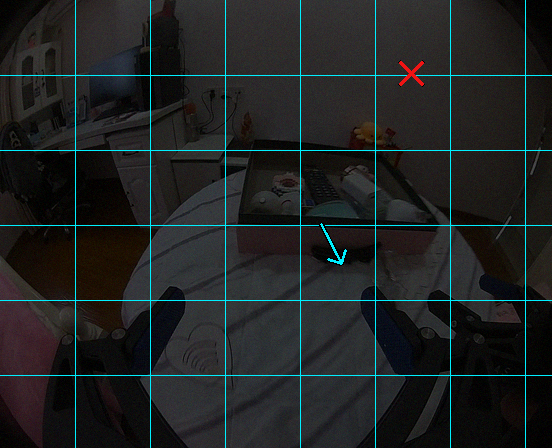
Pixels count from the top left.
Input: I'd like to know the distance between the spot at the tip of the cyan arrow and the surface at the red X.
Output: 156.9 centimetres
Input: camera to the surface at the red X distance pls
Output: 92.5 centimetres
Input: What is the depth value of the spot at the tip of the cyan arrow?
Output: 25.4 centimetres
